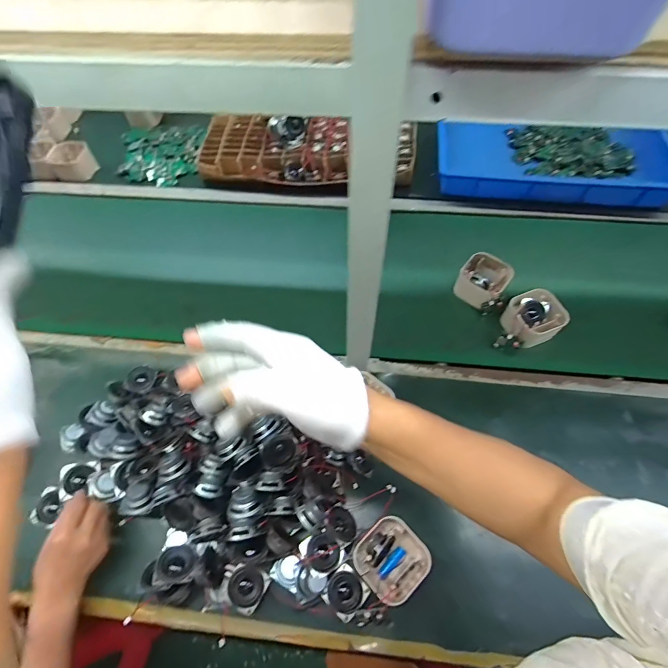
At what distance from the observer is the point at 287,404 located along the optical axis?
0.889 ft

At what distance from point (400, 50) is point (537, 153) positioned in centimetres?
90.7

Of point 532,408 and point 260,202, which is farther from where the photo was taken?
point 260,202

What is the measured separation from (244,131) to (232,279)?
0.377 meters

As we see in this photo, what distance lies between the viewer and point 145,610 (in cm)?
53.1

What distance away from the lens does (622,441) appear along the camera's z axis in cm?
63.0

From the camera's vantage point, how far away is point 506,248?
1.106 m

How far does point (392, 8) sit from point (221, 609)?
2.204ft

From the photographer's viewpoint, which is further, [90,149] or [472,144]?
[472,144]

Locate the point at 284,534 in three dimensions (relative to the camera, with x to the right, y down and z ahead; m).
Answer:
(-0.072, 0.291, 0.547)

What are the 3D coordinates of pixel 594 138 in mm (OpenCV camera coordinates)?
(669, -501, 965)

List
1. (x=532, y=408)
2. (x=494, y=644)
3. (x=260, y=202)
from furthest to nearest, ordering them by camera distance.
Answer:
(x=260, y=202), (x=532, y=408), (x=494, y=644)

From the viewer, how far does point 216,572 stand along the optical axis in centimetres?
53.0

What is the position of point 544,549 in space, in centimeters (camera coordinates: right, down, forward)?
(18.9, 19.4, 33.8)

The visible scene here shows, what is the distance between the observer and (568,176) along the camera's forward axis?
0.934 m

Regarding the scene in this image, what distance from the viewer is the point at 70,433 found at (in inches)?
25.11

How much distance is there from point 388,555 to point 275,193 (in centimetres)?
81.7

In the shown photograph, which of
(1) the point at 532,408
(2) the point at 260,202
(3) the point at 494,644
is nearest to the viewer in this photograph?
(3) the point at 494,644

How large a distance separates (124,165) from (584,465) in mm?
1223

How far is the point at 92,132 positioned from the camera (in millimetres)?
1045

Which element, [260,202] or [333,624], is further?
[260,202]

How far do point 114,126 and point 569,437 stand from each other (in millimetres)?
1349

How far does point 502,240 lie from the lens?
104.0 cm
